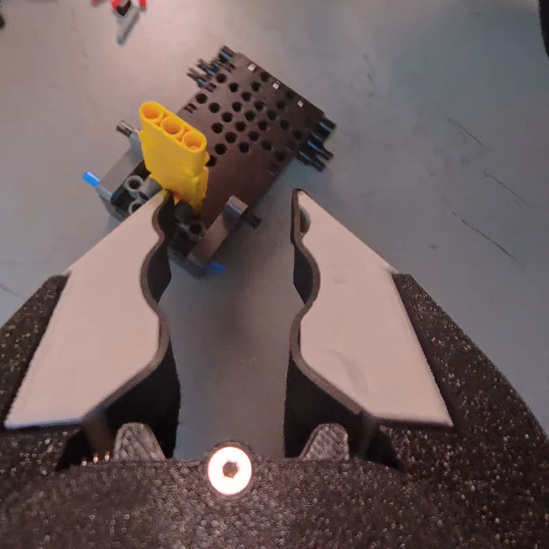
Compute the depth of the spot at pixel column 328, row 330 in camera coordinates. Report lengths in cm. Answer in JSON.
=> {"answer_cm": 8.2}
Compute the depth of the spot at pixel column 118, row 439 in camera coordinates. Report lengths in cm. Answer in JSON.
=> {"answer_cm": 6.1}
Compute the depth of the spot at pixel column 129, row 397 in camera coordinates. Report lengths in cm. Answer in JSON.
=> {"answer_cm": 6.6}
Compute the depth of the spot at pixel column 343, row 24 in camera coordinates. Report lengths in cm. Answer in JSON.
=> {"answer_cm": 22.9}
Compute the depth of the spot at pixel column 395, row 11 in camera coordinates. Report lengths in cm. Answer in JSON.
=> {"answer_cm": 24.1}
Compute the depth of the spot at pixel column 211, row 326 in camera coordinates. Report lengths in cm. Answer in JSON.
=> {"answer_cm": 17.9}
